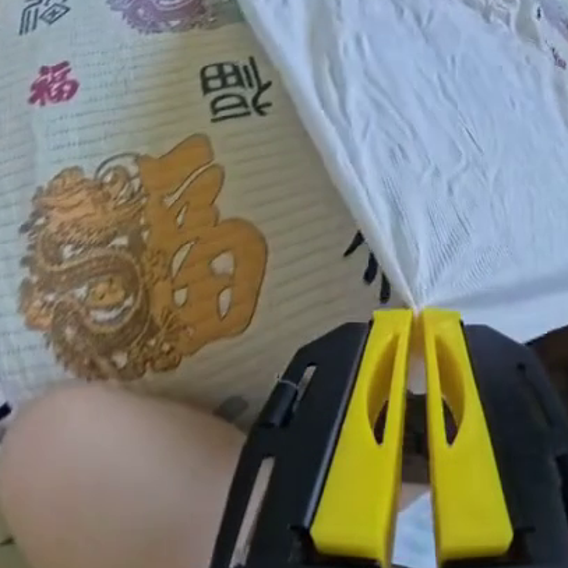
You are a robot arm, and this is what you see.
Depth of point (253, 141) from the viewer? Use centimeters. 38.5
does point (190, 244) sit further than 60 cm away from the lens nope
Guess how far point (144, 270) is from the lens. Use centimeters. 34.2
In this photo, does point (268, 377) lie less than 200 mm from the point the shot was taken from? nope
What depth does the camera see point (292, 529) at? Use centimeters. 6.4
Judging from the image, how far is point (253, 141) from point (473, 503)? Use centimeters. 38.0
